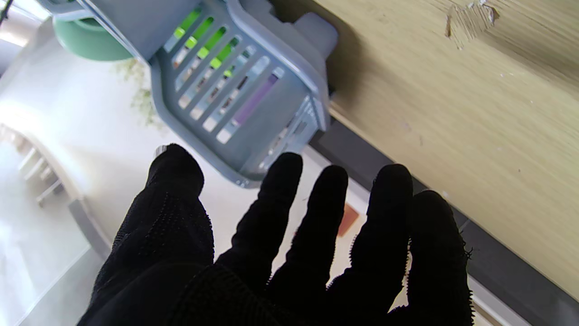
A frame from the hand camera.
Depth estimate for the rack seen at (253, 90), please. Measure in centimetres. Format: JSON -> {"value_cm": 25.8}
Report the depth value at the surface at (474, 118). Measure in centimetres. Format: JSON -> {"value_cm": 22.4}
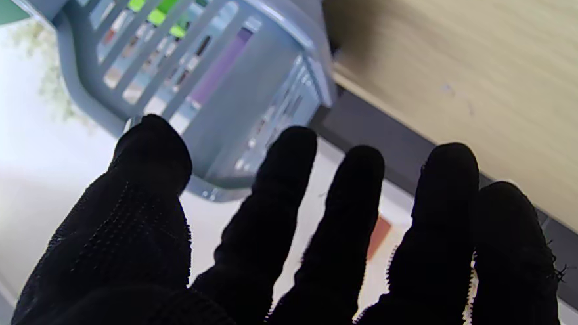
Depth estimate for the surface at (403, 211), please. Measure in centimetres. Format: JSON -> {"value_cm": 59.9}
Report the depth value at the surface at (486, 79). Measure in centimetres. Format: JSON -> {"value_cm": 27.8}
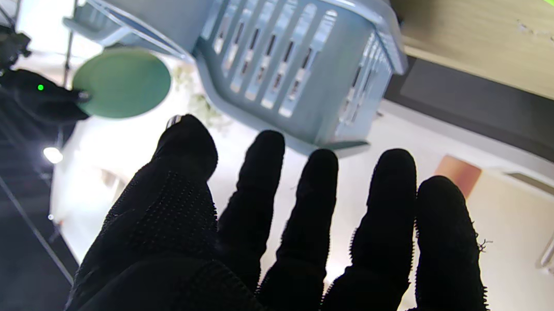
Depth estimate for the rack seen at (289, 48), please. Measure in centimetres. Format: JSON -> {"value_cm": 25.9}
Report the depth value at the plate seen at (122, 83). Measure in centimetres. Format: JSON -> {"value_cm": 53.2}
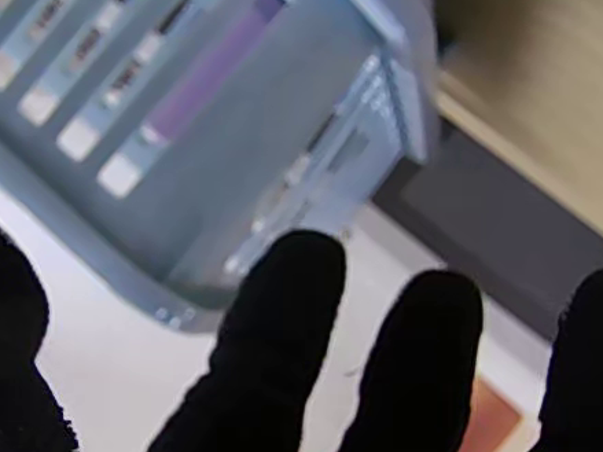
Depth estimate for the blue slatted plastic dish rack seen at (194, 41), please. Measure in centimetres. Format: JSON -> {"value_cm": 26.6}
Report the depth value at the surface at (67, 131). Measure in centimetres. Format: JSON -> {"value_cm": 26.8}
